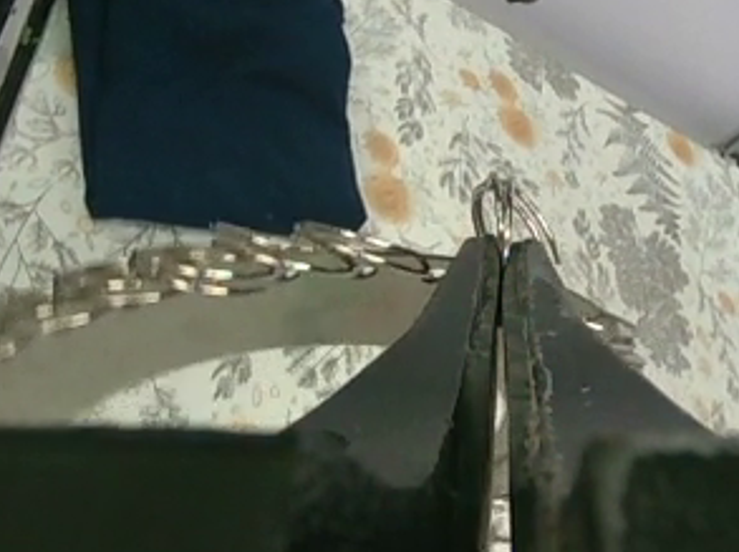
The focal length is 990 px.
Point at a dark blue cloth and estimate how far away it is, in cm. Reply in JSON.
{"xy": [213, 56], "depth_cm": 57.9}
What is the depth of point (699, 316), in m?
0.83
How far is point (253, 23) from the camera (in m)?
0.60
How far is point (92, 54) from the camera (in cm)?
54.6
